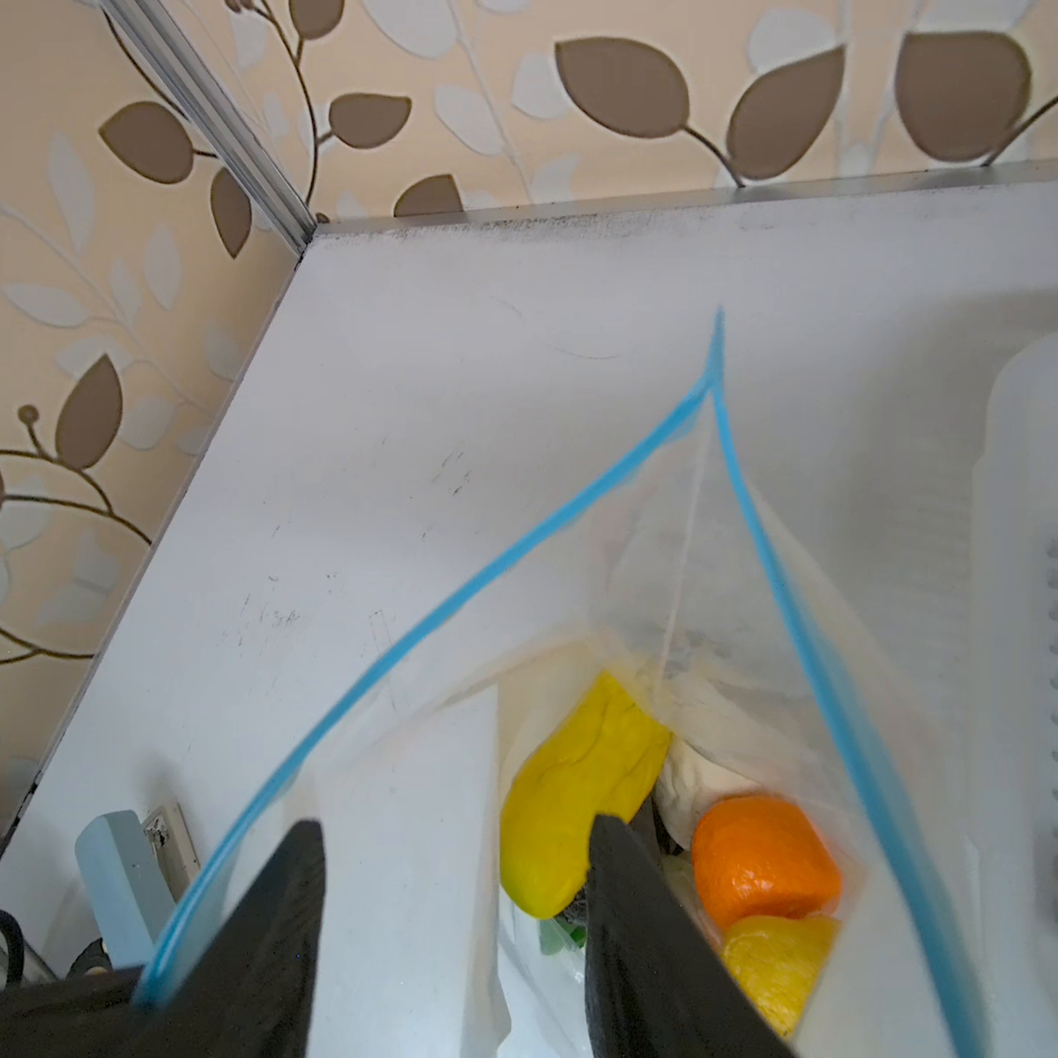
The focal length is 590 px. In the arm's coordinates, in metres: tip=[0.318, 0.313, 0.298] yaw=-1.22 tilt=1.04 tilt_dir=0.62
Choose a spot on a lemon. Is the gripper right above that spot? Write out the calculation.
Lemon: at (774, 962)
Where the gripper would land: (662, 862)
Gap right in the picture ≈ 0.044 m
Gap up in the picture ≈ -0.030 m
Picture right, in the arm's axes = (cos(yaw), sin(yaw)) = (cos(-1.22), sin(-1.22)) = (0.344, -0.939)
Picture up, in the arm's axes = (-sin(yaw), cos(yaw)) = (0.939, 0.344)
Move = gap right × picture right + gap up × picture up = 0.044 × (0.344, -0.939) + (-0.030) × (0.939, 0.344) = (-0.013, -0.052) m
Target = tip + move = (0.318, 0.313) + (-0.013, -0.052) = (0.305, 0.261) m
Length of the move = √((-0.013)² + (-0.052)²) = 0.054 m
Lined up (within 0.02 m)? 0.054 ≥ 0.02, so no
